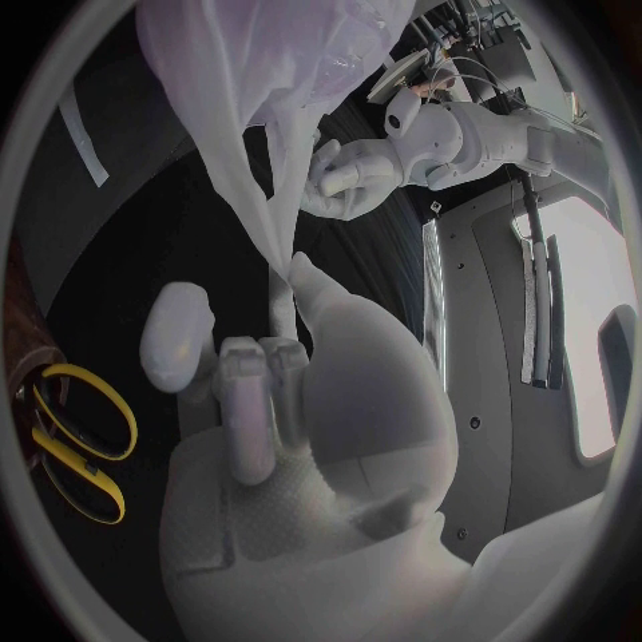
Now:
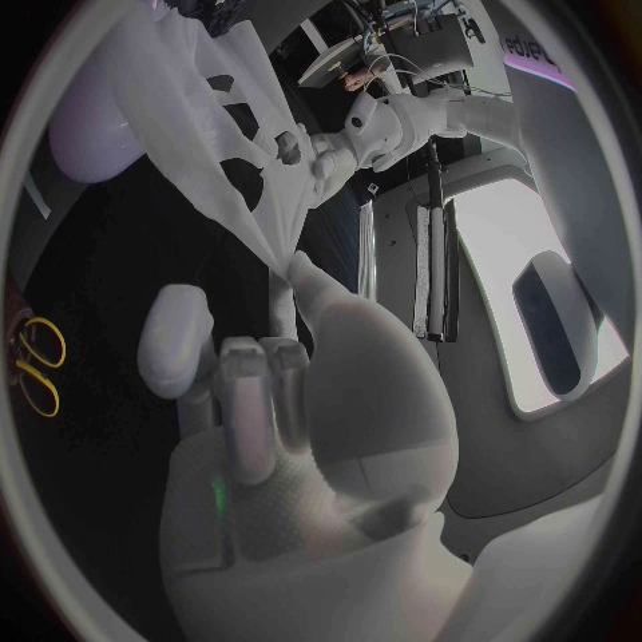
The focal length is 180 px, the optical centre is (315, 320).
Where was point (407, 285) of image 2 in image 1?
[472, 314]
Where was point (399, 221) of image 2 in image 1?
[465, 243]
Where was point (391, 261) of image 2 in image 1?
[456, 286]
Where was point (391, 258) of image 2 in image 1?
[456, 283]
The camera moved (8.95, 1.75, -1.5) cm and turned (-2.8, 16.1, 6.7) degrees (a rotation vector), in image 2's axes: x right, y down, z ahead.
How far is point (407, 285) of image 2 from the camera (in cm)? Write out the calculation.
Same point in image 1: (472, 314)
Lens distortion: too large to triangulate
Estimated depth ≈ 155.2 cm
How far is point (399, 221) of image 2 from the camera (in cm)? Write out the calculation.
Same point in image 1: (465, 243)
Lens distortion: too large to triangulate
Estimated depth ≈ 189.7 cm
